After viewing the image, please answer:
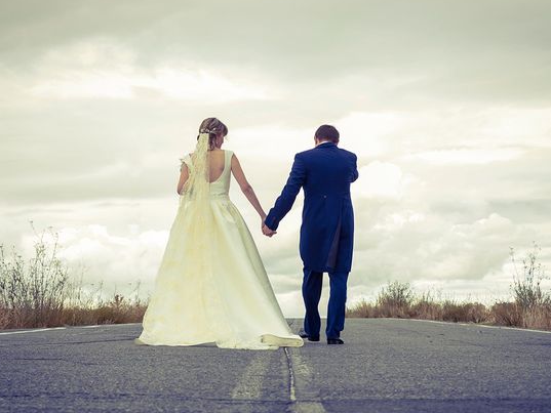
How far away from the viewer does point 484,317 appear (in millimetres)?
17034

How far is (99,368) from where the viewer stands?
581 centimetres

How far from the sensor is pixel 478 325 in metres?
14.3

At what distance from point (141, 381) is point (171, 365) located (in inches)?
42.5

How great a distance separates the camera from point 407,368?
19.0 ft

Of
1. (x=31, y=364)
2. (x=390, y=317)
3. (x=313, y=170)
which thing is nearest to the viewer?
(x=31, y=364)

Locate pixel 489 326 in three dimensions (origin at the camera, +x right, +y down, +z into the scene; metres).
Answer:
(3.59, 2.01, 13.91)

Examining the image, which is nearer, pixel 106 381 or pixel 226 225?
pixel 106 381

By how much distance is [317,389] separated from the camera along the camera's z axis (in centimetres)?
457

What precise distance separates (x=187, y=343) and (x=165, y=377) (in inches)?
148

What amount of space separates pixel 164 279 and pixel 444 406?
6.04 m

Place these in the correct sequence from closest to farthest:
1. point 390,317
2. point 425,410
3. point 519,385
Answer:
point 425,410 → point 519,385 → point 390,317

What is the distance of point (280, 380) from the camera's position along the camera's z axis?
5046mm

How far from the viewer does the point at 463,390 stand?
4.60 meters

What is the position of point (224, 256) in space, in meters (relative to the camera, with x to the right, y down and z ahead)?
(-0.60, 0.59, 9.70)

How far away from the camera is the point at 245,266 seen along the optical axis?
9.60 metres

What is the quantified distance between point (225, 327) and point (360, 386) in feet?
14.5

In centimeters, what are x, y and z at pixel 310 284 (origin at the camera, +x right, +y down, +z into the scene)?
(39, 87, 929)

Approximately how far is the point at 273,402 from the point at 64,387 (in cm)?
134

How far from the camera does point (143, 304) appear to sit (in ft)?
60.8

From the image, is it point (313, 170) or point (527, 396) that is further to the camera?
point (313, 170)

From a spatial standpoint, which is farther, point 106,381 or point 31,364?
point 31,364

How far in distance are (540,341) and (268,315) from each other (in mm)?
2970
